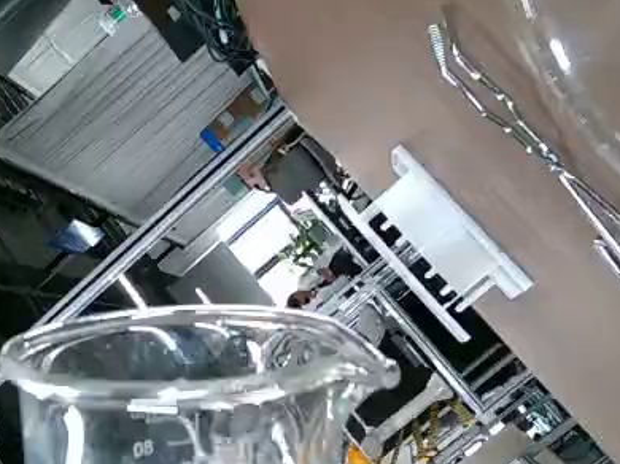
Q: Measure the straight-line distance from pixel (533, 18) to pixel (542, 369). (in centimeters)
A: The direct distance between pixel (533, 18) and pixel (542, 369) works out to 89.9cm.
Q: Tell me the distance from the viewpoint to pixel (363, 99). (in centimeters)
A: Along the camera's viewing axis, pixel (363, 99) is 73.2cm out.
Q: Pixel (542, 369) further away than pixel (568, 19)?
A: yes
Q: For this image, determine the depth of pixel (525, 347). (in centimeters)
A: In camera coordinates, pixel (525, 347) has a depth of 103.6cm.
